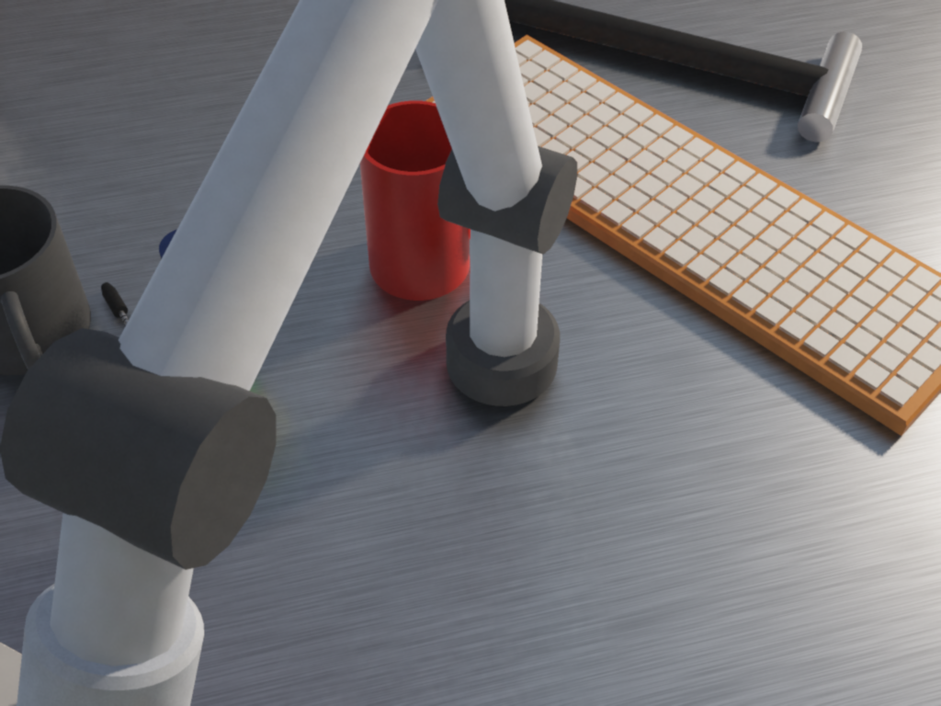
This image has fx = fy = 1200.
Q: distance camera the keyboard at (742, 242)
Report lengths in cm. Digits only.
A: 83.2
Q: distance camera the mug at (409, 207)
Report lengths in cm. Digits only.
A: 75.1
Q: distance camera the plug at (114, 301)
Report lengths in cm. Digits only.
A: 80.4
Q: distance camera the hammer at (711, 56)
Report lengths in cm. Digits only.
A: 95.7
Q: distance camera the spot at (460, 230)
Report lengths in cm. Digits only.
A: 78.9
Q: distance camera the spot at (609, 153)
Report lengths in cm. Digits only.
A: 88.9
